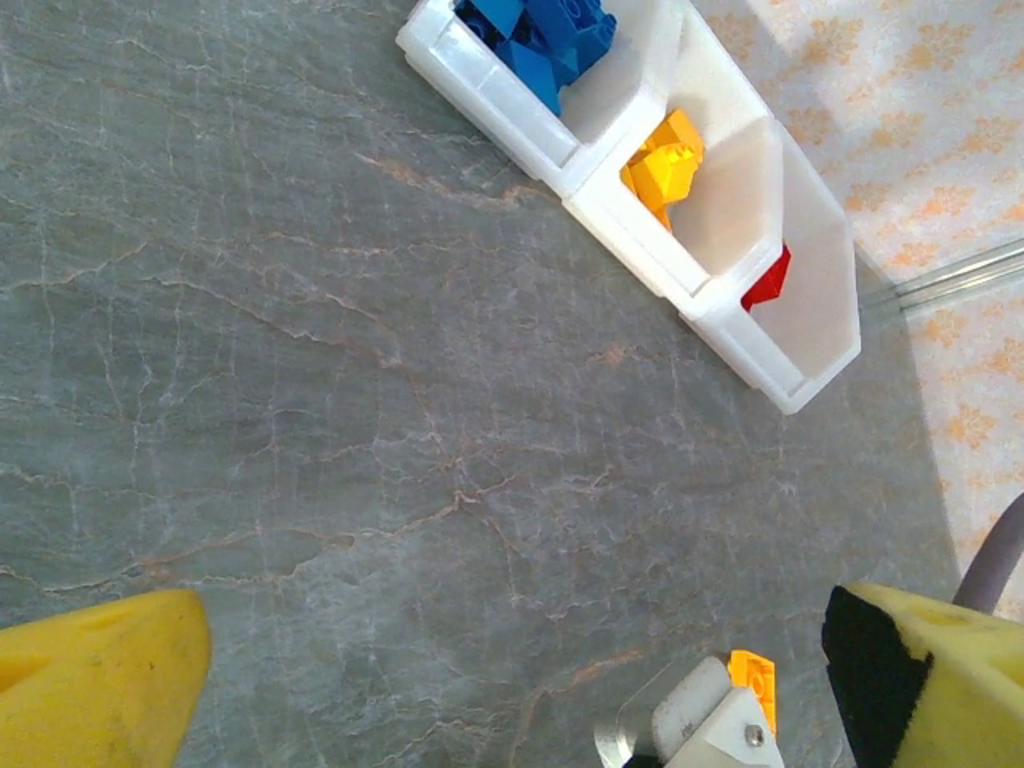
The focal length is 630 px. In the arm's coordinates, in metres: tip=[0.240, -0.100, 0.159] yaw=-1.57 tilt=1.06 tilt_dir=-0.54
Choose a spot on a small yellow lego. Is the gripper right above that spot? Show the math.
Small yellow lego: pixel (752, 671)
Spot straight below the gripper: (196, 632)
Offset right in the picture ≈ 0.313 m
Offset up in the picture ≈ -0.019 m
Picture right, in the arm's axes = (cos(yaw), sin(yaw)) = (cos(-1.57), sin(-1.57)) = (0.001, -1.000)
Picture up, in the arm's axes = (-sin(yaw), cos(yaw)) = (1.000, 0.001)
Move = offset right · picture right + offset up · picture up = 0.313 · (0.001, -1.000) + (-0.019) · (1.000, 0.001) = (-0.019, -0.313) m
New position = tip + move = (0.240, -0.100) + (-0.019, -0.313) = (0.221, -0.413) m
Length of the move = √((-0.019)² + (-0.313)²) = 0.314 m
Lined up (within 0.02 m)? 0.314 ≥ 0.02, so no
